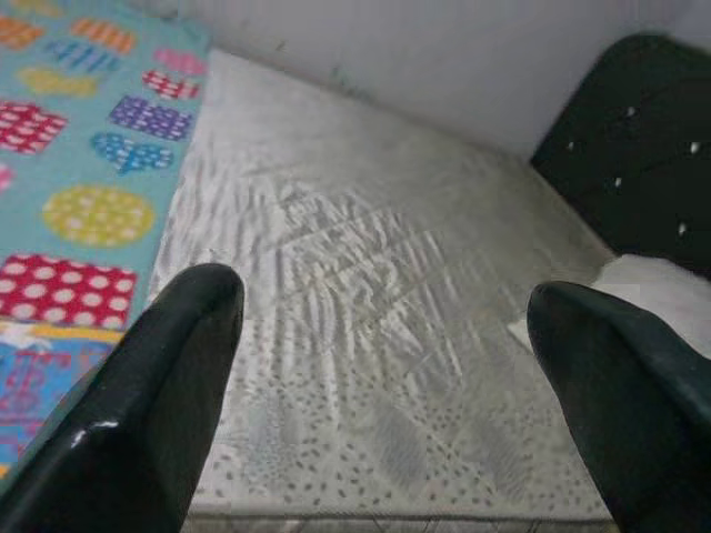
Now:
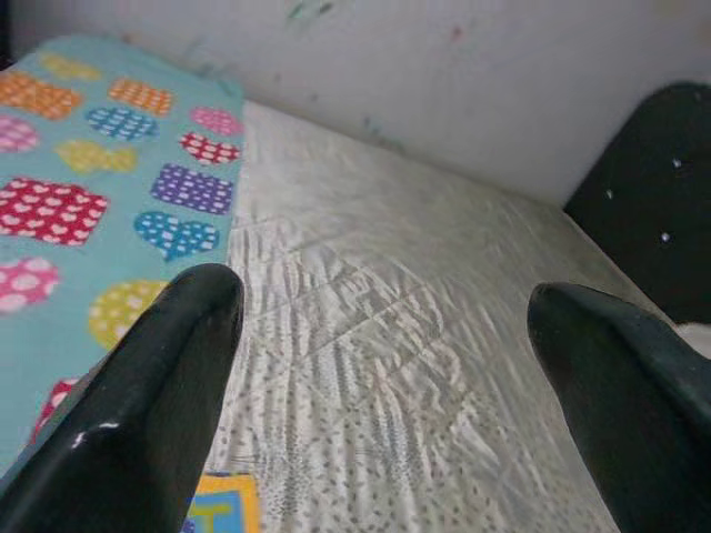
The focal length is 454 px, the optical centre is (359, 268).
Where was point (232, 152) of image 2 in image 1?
[194, 90]
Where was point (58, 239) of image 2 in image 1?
[14, 147]
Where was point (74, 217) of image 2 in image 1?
[31, 131]
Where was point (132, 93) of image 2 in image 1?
[95, 31]
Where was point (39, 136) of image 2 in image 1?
out of view
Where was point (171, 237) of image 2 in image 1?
[126, 155]
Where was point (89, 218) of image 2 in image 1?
[45, 133]
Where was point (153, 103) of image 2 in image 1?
[116, 42]
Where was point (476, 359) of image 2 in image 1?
[414, 271]
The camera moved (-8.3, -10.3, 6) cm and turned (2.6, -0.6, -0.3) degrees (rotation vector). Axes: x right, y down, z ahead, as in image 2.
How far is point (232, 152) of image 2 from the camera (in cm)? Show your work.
Same point in image 1: (194, 90)
Lens distortion: small
With the camera's turn undone = (194, 90) rotated by (-2.6, 0.6, 0.3) degrees = (203, 113)
Parallax in y = 113 - 152 = -39 px
Pixels from centre = 113 - 268 = -155 px
Depth = (focal length · move down - pixels from centre · move ahead) / parallax = (454 · (-10.3) - (-155) · 6) / (-39) = (-4676.2 - (-930)) / (-39) = -3746.2 / (-39) = 96.1 cm
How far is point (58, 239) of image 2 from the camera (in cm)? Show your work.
Same point in image 1: (14, 147)
Lens distortion: small
With the camera's turn undone = (14, 147) rotated by (-2.6, 0.6, 0.3) degrees = (26, 168)
Parallax in y = 168 - 239 = -71 px
Pixels from centre = 168 - 268 = -100 px
Depth = (focal length · move down - pixels from centre · move ahead) / parallax = (454 · (-10.3) - (-100) · 6) / (-71) = (-4676.2 - (-600)) / (-71) = -4076.2 / (-71) = 57.4 cm
